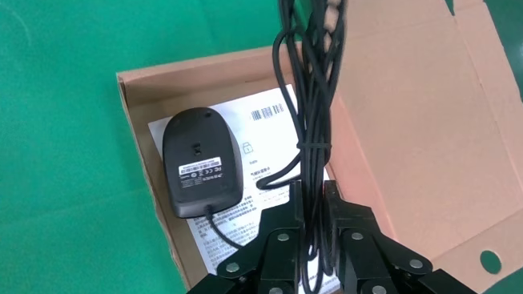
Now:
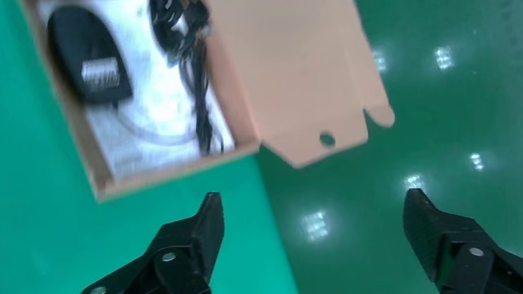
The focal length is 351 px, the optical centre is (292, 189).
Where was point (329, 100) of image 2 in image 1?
[485, 206]
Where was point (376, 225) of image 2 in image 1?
out of view
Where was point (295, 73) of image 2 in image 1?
[443, 178]
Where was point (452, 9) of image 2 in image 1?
out of view
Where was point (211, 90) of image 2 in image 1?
hidden
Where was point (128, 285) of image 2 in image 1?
on the gripper
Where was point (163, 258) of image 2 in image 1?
on the gripper
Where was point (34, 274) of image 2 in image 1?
out of view
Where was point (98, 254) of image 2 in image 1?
out of view
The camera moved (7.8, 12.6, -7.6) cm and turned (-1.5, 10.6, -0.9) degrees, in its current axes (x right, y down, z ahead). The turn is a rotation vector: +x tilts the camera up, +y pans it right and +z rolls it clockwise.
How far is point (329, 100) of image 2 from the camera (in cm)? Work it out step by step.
In image 1: (485, 206)
Lens distortion: small
Corrected for the turn = (485, 206) rotated by (1.5, -10.6, 0.9) degrees = (407, 198)
Shift in y = 198 - 100 = 98 px
Pixels from centre = 198 - 189 = 9 px
Depth = (focal length × move down - pixels from centre × move ahead) / shift = (351 × 12.6 - 9 × (-7.6)) / 98 = (4422.6 - (-68.4)) / 98 = 4491 / 98 = 45.8 cm
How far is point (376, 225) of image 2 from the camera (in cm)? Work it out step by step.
In image 1: out of view, so can't triangulate
Estimated depth ≈ 48.7 cm
